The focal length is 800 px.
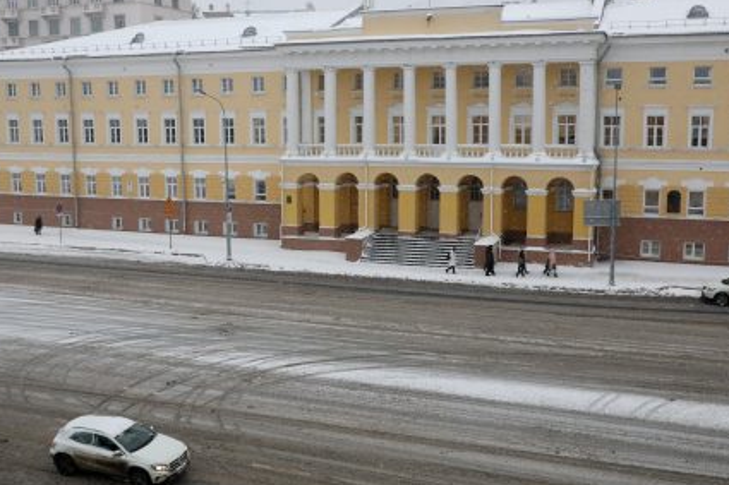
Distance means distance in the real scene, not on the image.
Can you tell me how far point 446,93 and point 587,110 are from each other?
306 inches

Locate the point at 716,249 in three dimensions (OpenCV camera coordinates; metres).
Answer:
(18.70, 0.35, 42.92)

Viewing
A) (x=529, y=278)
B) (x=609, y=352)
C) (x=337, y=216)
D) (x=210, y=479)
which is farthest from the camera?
(x=337, y=216)

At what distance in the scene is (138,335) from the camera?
29.3 metres

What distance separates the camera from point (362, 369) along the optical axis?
2517cm

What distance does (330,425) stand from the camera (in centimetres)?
2060

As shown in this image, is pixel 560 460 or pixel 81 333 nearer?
pixel 560 460

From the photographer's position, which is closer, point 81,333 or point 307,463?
point 307,463

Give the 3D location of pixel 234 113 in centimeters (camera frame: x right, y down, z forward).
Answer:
(-860, -849, 5232)

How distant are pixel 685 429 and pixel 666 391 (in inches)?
111

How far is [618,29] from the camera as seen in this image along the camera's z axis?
43.8m

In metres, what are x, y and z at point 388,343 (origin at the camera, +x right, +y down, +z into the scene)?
(0.84, 3.53, 28.16)

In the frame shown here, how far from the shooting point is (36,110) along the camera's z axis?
57932 mm

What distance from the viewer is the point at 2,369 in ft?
83.5

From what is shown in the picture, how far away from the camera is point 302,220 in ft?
165

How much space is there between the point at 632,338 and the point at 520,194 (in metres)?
19.6

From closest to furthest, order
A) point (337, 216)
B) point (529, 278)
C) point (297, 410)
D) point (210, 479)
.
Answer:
point (210, 479)
point (297, 410)
point (529, 278)
point (337, 216)

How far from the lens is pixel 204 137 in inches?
2099

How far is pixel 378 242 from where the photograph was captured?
4612 cm

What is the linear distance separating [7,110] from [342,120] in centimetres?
2721

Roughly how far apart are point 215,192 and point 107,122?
9879 mm

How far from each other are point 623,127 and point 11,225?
4422cm

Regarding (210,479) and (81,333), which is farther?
(81,333)
